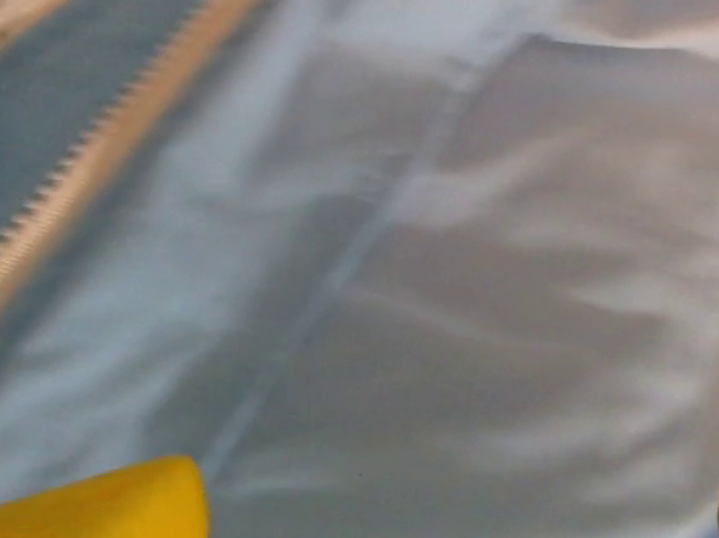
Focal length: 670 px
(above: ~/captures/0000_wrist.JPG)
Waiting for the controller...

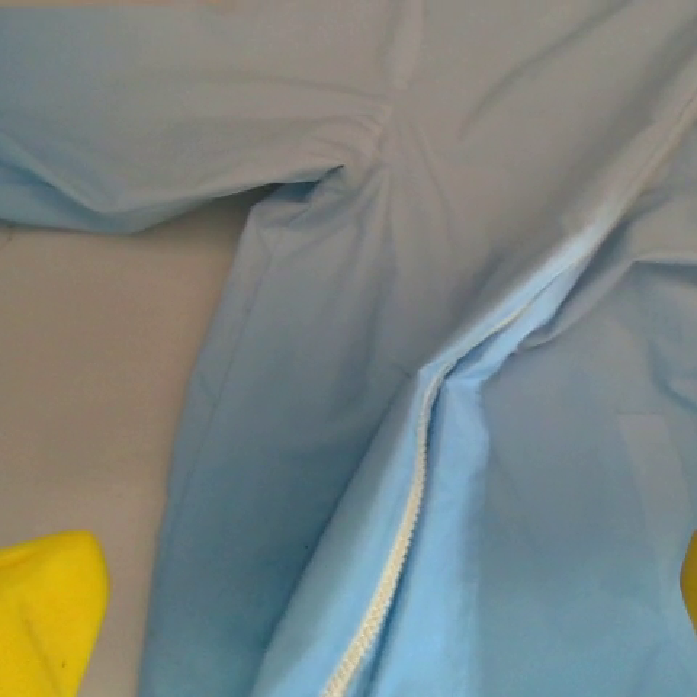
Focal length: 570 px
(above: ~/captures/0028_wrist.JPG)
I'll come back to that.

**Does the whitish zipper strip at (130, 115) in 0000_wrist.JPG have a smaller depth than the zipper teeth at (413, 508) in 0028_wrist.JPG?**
yes

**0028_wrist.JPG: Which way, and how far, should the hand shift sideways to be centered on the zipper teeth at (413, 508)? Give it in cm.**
1.0 centimeters right

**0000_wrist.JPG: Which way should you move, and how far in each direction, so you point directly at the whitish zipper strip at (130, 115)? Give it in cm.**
7.8 centimeters left / 3.1 centimeters up

